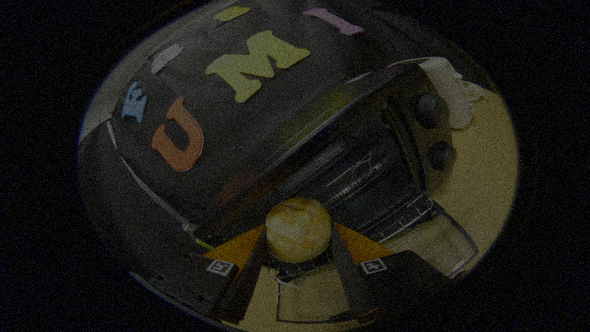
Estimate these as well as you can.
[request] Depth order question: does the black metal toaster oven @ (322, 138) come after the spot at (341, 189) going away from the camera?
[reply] No.
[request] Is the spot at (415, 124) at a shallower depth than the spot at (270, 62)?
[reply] Yes.
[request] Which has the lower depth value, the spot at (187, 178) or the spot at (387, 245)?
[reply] The closer one is the spot at (387, 245).
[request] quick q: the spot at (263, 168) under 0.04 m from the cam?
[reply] No.
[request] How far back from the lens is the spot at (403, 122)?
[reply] Its depth is about 0.092 m.
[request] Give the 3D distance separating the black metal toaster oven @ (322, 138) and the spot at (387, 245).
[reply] Straight line: 0.189 m.
